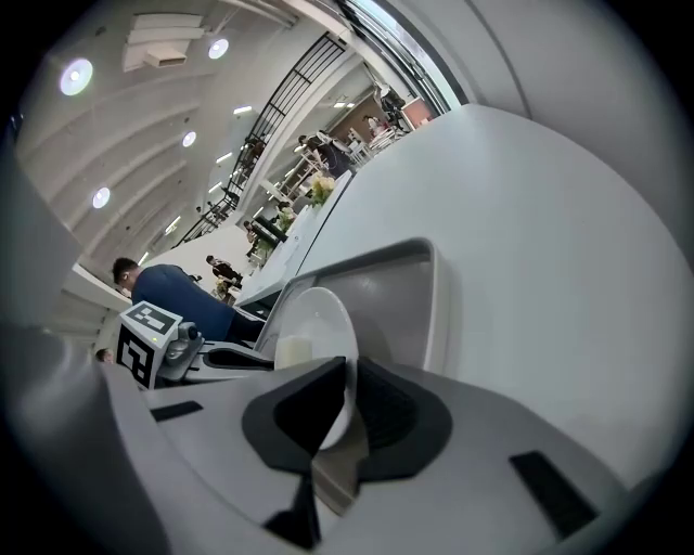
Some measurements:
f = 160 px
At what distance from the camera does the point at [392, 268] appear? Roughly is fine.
The distance from the camera to the point at [392, 268] is 17 cm.
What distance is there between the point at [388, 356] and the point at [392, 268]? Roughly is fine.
The 3D distance between the point at [388, 356] and the point at [392, 268] comes to 9 cm.
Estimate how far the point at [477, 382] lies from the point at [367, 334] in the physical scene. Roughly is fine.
The point at [367, 334] and the point at [477, 382] are 10 cm apart.
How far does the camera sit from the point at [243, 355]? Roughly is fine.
Seen from the camera, the point at [243, 355] lies at a depth of 19 cm.
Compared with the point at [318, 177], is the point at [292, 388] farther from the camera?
no
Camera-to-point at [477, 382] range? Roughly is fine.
The estimated depth of the point at [477, 382] from the camera is 7 cm.
